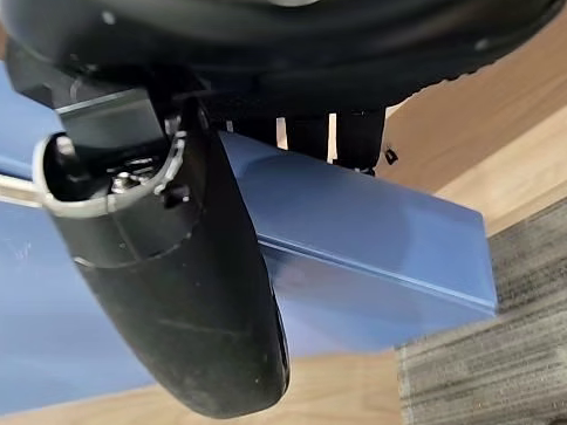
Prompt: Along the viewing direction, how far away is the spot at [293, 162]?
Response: I'd estimate 0.109 m.

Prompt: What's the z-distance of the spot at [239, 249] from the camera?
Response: About 0.068 m from the camera.

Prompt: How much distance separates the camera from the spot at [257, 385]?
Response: The depth is 0.086 m.

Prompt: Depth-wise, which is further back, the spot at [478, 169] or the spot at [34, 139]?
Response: The spot at [478, 169] is further away.

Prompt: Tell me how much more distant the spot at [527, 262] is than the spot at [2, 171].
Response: I'd say 0.519 m.

